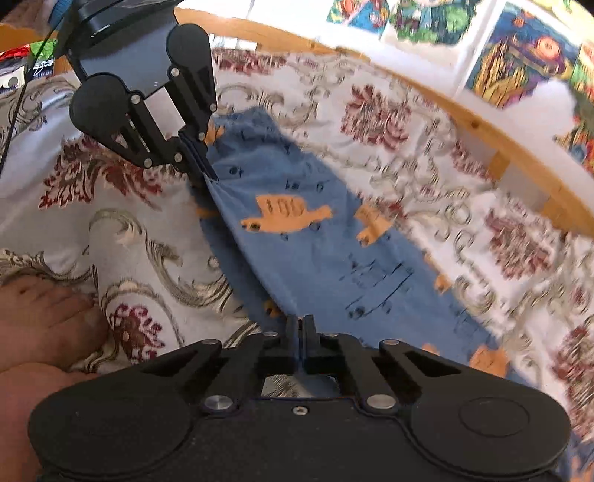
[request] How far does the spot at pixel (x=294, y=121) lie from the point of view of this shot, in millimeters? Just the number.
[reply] 378
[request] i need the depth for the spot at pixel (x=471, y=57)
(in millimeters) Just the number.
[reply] 514
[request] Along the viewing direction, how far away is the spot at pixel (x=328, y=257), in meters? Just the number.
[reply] 0.22
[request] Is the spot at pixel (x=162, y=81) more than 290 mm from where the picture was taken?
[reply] no
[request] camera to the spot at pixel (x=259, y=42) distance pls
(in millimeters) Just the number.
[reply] 488
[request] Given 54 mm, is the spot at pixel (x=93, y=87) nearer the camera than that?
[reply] no
